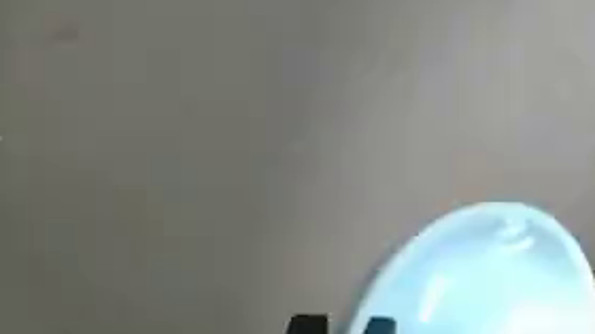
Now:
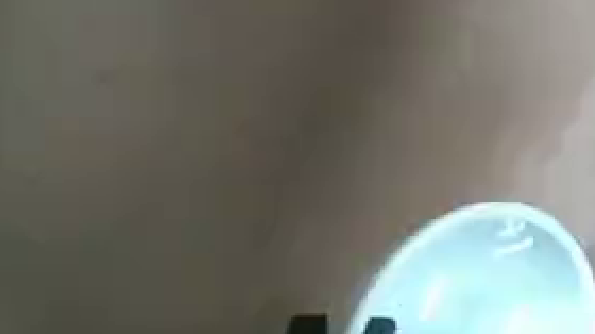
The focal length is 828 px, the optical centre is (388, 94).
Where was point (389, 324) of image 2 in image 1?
on the gripper
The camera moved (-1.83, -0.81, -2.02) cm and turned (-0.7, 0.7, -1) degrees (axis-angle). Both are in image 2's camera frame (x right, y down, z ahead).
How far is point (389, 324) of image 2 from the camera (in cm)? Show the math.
Match in image 1: it moves with the camera, so can't triangulate
Estimated depth ≈ 14.5 cm
